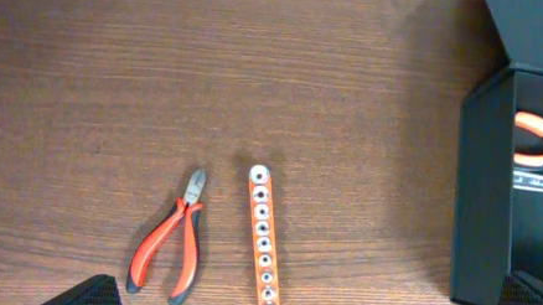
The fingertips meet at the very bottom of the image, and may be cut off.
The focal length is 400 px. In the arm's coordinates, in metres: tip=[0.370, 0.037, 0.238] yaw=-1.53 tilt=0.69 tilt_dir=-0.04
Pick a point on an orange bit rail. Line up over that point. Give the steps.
Orange bit rail: at (262, 242)
Spot straight below the gripper: (289, 262)
Error right in the image ≈ -0.023 m
Error up in the image ≈ 0.016 m
Image right, in the arm's axes = (cos(yaw), sin(yaw)) = (cos(-1.53), sin(-1.53)) = (0.041, -0.999)
Image up, in the arm's axes = (-sin(yaw), cos(yaw)) = (0.999, 0.041)
Move = error right × image right + error up × image up = -0.023 × (0.041, -0.999) + 0.016 × (0.999, 0.041) = (0.015, 0.024) m
Goal = tip + move = (0.370, 0.037) + (0.015, 0.024) = (0.385, 0.061) m
Distance to move = √(0.015² + 0.024²) = 0.028 m
Lined up before moving (within 0.02 m)? 0.028 ≥ 0.02, so no
